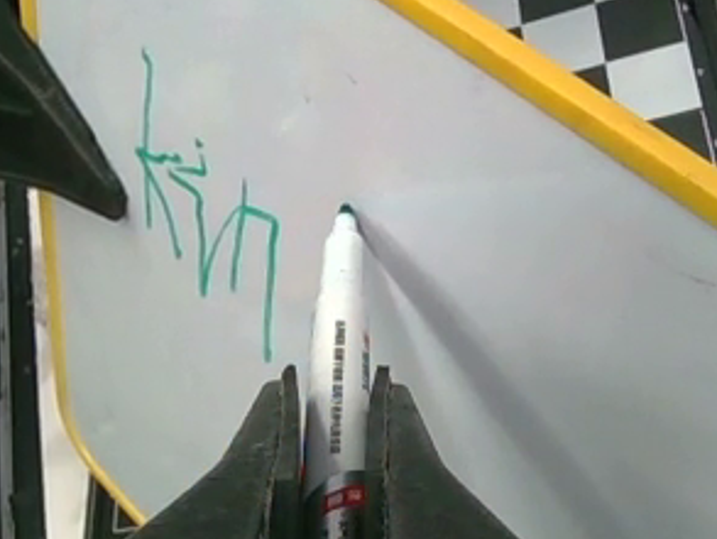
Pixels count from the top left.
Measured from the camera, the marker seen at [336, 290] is 17.2 cm away.
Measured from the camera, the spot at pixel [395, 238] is 19.5 cm away.
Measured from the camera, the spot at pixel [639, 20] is 43.3 cm away.
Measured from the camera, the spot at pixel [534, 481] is 19.3 cm away.
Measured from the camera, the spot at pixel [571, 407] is 17.8 cm away.
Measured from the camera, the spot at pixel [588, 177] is 15.5 cm away.
